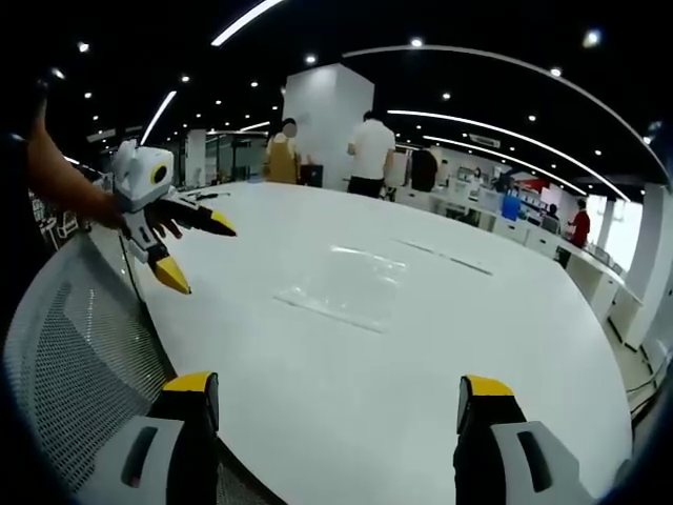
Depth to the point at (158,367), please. 16.3 centimeters.
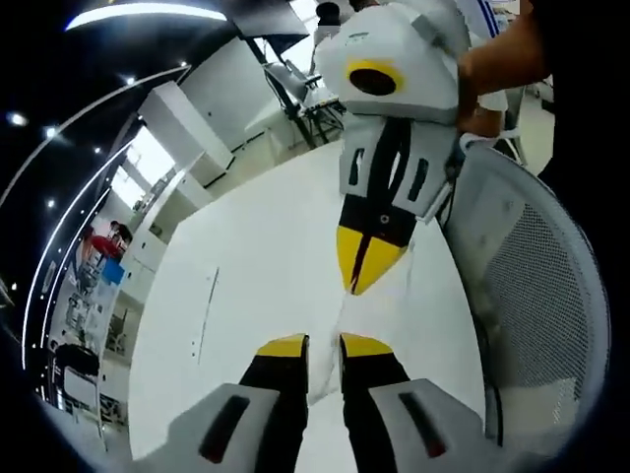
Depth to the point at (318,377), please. 28.0 centimeters.
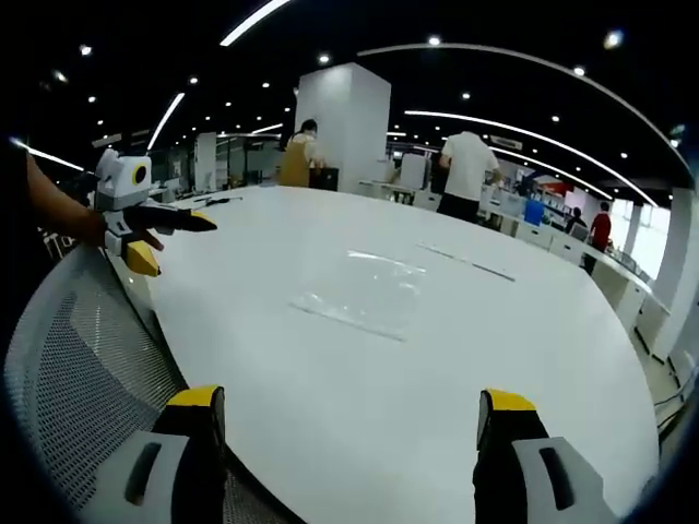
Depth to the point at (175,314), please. 25.3 centimeters.
